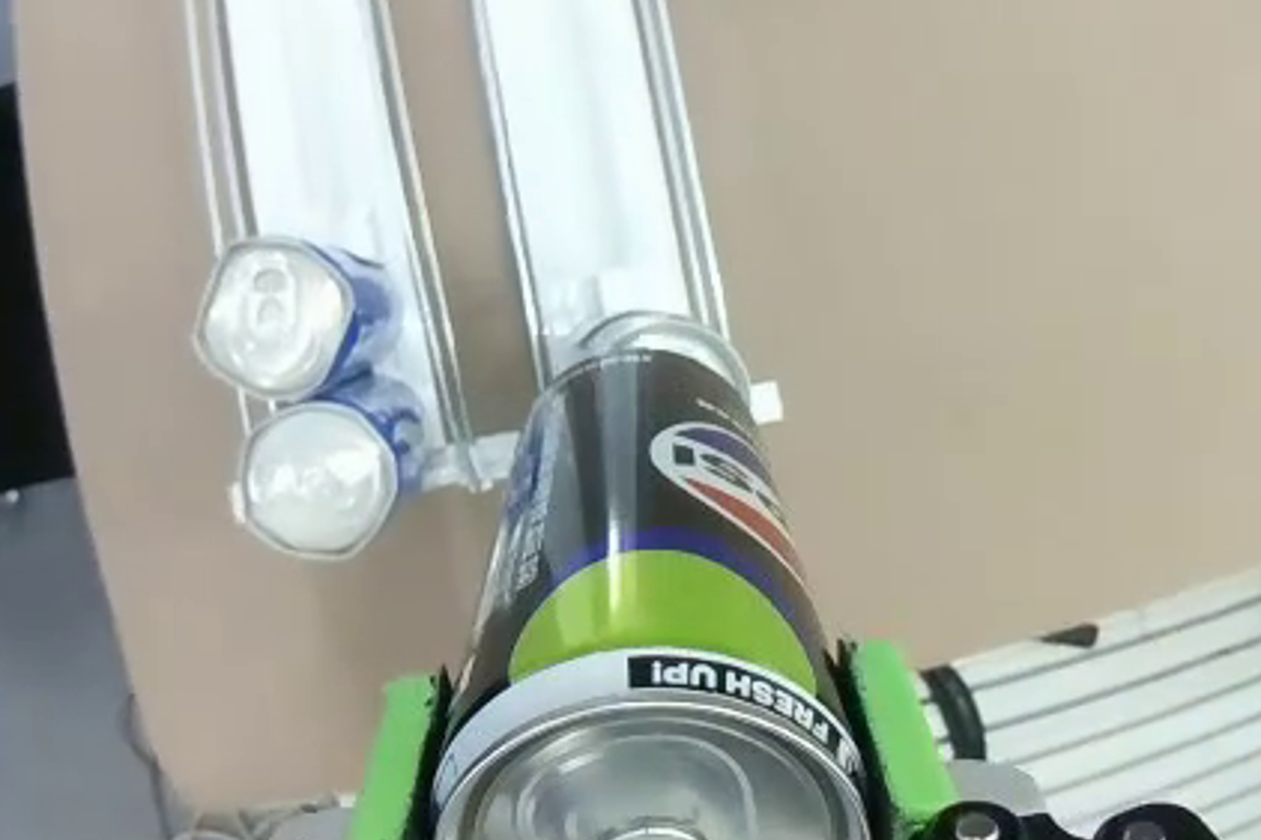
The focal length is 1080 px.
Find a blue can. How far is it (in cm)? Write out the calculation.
Location: (327, 464)
Edges: (284, 411), (387, 515)
Apparent size = sqrt((387 - 284)^2 + (515 - 411)^2) = 146 px
Actual size ≈ 4.7 cm
Depth = focal length * actual size / apparent size = 1080 * 4.7 / 146 = 34.8 cm
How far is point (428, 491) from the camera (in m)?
0.478
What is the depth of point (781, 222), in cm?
48.1
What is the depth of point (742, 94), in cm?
47.4
